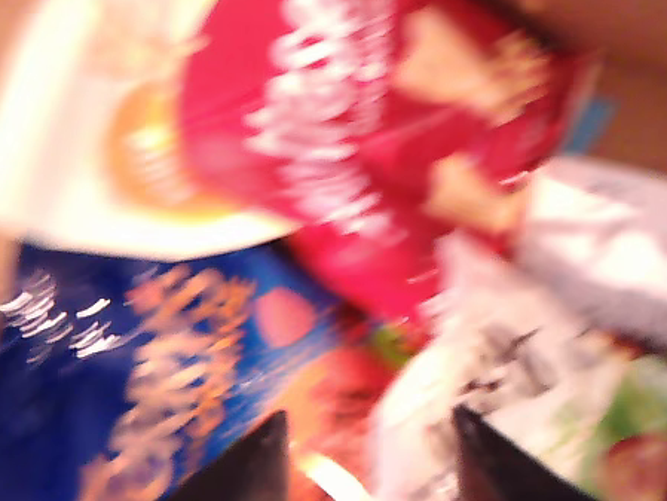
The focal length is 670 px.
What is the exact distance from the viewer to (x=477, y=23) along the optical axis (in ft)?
0.658

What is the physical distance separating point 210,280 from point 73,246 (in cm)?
4.0

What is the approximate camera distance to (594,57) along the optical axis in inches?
8.66

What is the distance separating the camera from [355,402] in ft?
0.644

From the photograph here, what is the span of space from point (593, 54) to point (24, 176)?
0.569ft

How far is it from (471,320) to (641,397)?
0.166ft

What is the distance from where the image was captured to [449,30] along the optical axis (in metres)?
0.194

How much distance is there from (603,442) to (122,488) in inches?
5.21

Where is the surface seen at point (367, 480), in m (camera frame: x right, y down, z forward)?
(0.010, 0.067, 0.192)

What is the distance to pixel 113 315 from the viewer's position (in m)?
0.197

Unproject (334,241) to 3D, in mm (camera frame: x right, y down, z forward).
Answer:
(0, -2, 186)

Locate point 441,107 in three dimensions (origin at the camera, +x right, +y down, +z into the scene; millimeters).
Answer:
(31, -41, 194)

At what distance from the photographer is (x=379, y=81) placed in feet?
0.614

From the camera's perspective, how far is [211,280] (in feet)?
0.644

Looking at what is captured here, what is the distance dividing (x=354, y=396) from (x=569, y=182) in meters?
0.100

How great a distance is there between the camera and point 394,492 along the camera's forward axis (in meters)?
0.172

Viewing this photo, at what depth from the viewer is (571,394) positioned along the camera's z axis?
0.596ft

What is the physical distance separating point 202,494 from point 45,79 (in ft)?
0.399
